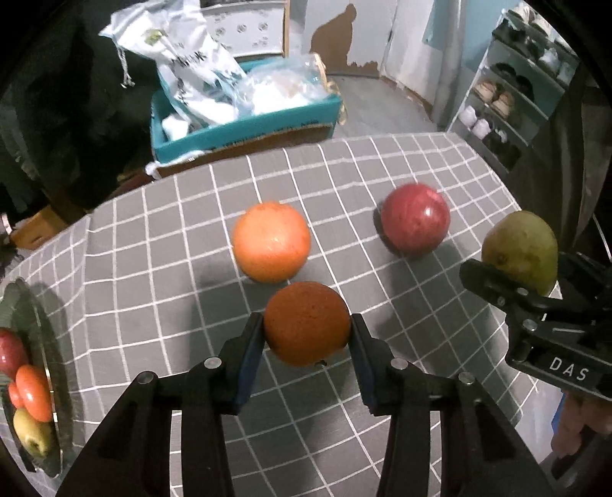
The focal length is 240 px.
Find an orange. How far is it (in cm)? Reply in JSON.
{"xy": [271, 237], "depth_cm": 16.5}
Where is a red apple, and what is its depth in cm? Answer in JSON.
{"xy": [415, 214], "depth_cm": 18.7}
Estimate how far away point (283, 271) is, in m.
0.174
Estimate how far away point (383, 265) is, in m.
0.226
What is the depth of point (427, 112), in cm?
115.0
